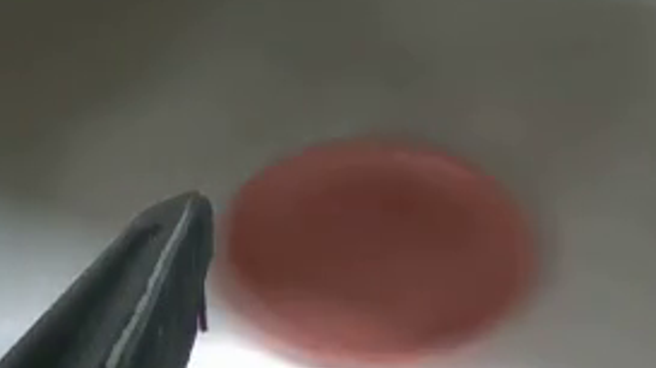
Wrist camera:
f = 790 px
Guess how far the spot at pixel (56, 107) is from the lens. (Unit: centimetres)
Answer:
56.1 centimetres
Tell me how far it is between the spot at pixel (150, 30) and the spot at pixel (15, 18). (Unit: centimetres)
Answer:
9.6 centimetres
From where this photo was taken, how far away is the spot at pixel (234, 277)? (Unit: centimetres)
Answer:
43.3 centimetres
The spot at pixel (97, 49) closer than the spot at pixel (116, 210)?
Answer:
no
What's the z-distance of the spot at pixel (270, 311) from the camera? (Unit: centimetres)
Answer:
41.6 centimetres
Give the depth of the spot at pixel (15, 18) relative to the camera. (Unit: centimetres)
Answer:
63.3 centimetres
